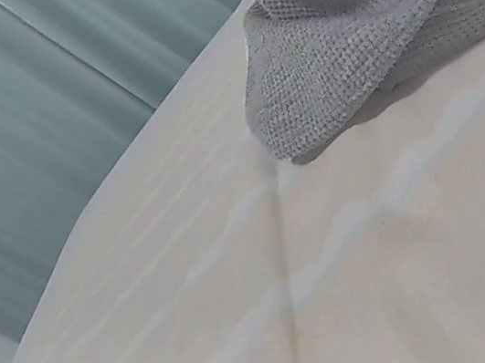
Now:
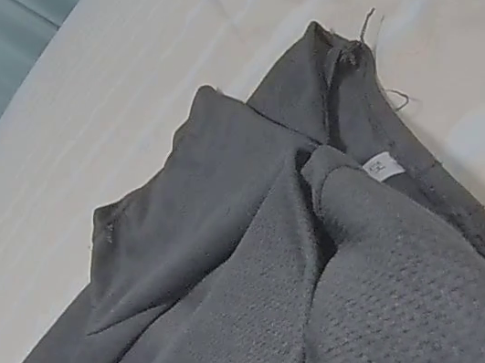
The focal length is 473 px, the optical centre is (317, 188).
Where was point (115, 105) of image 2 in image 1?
[131, 315]
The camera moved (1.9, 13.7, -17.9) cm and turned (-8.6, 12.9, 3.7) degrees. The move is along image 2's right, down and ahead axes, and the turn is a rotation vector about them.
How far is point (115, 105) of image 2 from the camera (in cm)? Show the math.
Match in image 1: (131, 315)
Lens distortion: too large to triangulate
Depth ≈ 45.6 cm
